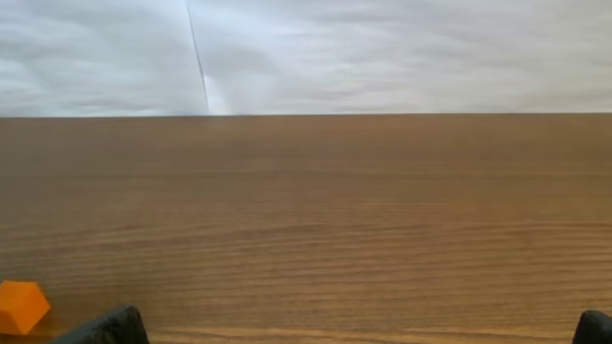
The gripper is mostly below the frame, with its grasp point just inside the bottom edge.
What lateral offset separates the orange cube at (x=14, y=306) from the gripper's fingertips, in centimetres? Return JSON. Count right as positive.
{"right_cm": -24.4}
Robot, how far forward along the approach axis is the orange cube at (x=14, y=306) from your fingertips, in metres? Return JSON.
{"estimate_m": 0.156}
